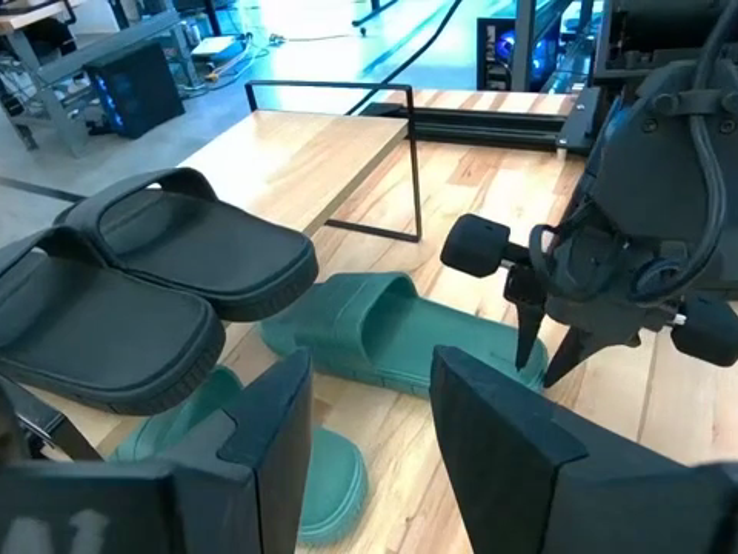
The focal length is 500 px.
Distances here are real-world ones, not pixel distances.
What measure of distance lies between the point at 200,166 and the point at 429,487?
13.95 inches

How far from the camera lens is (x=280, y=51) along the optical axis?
4071 millimetres

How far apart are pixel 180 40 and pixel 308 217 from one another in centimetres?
362.1

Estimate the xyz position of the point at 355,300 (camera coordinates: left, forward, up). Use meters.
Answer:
(0.011, 0.405, -0.019)

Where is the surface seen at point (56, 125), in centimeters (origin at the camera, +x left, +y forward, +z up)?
(198.0, 299.0, 96.0)

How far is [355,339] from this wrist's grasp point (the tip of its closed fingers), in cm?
28.0

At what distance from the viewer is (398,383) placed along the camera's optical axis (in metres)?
0.414

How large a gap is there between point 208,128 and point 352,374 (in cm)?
303.7

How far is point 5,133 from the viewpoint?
3664mm

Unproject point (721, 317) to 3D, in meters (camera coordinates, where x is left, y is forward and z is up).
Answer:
(-0.212, 0.316, -0.025)

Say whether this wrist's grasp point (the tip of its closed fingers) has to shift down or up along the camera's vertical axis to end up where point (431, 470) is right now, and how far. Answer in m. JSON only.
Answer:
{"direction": "down", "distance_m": 0.123}

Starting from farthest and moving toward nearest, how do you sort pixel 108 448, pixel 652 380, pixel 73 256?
pixel 652 380
pixel 73 256
pixel 108 448

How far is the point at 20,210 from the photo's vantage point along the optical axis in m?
2.638

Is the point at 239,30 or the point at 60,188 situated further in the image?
the point at 239,30

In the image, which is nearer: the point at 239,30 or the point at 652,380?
the point at 652,380

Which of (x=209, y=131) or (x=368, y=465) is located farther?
(x=209, y=131)

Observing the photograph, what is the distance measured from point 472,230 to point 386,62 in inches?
134.43

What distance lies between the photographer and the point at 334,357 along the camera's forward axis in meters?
0.420

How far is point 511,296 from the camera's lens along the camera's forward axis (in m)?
0.351

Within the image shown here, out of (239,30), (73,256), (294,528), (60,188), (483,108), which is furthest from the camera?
(239,30)

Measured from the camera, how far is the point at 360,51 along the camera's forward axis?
146.52 inches

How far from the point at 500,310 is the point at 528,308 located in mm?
143

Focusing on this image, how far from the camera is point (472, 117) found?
30.95 inches

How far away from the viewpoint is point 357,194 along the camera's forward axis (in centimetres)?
69.2

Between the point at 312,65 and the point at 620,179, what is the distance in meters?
3.786

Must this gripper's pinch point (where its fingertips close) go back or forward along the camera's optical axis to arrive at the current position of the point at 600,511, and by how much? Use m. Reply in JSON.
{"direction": "back", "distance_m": 0.058}

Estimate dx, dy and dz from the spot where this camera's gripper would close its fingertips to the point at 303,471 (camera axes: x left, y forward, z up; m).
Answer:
(0.013, -0.021, -0.015)
